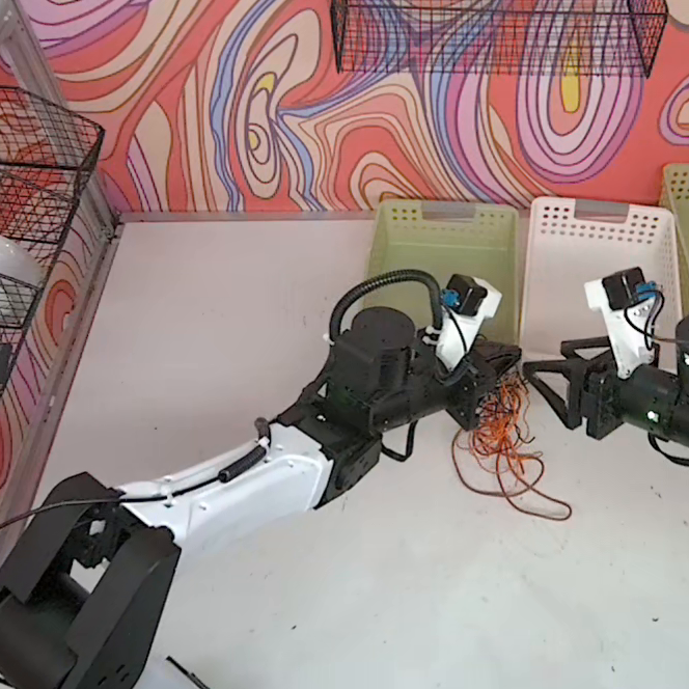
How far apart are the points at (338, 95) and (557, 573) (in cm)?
71.6
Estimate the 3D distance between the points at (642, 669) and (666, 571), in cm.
11.2
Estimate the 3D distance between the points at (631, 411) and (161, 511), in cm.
39.8
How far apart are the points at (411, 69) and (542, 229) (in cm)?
31.6
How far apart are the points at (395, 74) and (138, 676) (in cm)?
84.5
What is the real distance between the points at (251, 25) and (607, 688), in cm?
92.0
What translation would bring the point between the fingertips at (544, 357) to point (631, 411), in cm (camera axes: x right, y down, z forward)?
6.4, 3.9, -9.4
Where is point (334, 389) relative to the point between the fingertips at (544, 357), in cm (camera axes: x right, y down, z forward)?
-19.9, 2.0, -9.6
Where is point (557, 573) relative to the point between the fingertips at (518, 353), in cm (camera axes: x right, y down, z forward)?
5.1, 25.7, 5.9
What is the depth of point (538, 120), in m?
1.16
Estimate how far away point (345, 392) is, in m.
0.67
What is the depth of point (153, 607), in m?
0.46
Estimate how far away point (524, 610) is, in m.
0.85
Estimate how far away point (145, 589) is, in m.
0.44
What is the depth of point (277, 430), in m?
0.62
